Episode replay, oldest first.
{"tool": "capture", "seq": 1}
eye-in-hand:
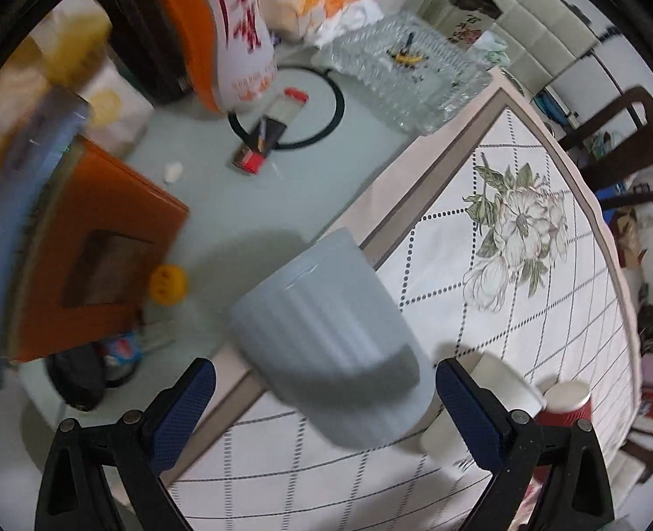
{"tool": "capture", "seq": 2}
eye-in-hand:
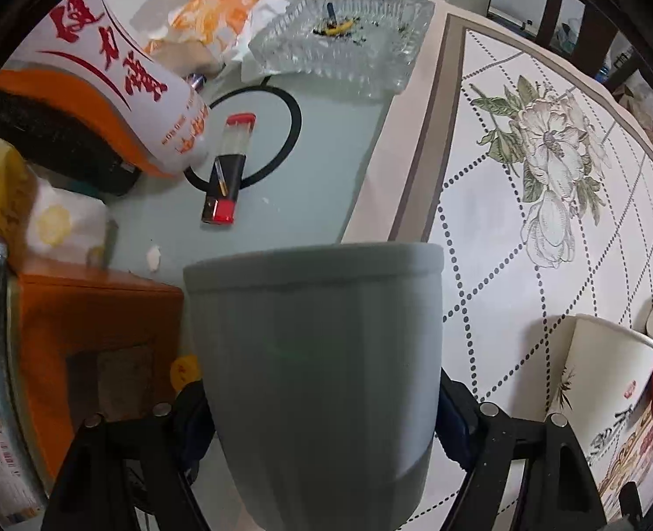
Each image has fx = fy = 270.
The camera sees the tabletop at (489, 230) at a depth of 153 mm.
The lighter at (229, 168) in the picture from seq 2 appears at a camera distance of 176 mm.
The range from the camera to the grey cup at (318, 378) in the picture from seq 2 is 60 mm.
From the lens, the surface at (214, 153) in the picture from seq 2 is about 189 mm away.
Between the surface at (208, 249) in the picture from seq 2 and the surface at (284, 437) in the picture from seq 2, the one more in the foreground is the surface at (284, 437) in the picture from seq 2.
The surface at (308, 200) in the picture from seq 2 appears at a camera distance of 175 mm.
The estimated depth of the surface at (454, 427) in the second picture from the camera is 69 mm.
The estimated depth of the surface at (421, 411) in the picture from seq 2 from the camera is 68 mm.
